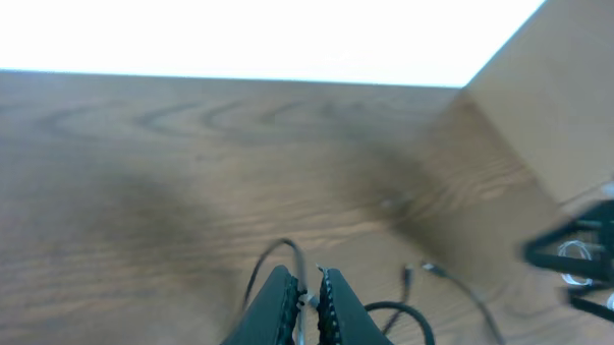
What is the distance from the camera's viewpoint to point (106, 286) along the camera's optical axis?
34.2 centimetres

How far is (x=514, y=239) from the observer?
0.654 meters

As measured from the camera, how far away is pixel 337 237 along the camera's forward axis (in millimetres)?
491

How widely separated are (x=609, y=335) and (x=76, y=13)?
1.006m

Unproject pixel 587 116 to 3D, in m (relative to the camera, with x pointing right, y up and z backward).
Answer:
(0.638, 0.128, -0.739)

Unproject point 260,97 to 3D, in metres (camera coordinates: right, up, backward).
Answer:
(-0.086, 0.138, -0.605)

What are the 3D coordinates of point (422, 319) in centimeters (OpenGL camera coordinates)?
(16.3, -20.8, -46.6)

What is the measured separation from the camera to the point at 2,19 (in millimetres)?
395

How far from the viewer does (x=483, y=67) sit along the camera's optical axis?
3.014ft

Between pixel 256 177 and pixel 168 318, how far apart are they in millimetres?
220

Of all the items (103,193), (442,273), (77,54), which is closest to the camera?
(103,193)

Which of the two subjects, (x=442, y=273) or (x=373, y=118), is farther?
(x=373, y=118)

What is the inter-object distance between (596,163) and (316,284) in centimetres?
73.4

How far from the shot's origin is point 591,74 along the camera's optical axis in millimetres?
723

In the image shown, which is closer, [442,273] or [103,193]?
[103,193]

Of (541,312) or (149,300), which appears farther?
(541,312)

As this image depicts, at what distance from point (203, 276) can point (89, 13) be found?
0.368 metres

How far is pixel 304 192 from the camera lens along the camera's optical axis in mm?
517

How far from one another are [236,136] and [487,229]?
50.5 cm

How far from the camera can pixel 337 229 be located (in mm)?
500

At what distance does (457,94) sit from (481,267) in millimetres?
553

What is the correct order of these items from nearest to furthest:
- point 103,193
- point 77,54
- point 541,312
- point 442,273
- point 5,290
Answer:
point 5,290, point 103,193, point 77,54, point 442,273, point 541,312

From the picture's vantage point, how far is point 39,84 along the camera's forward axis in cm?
44.4
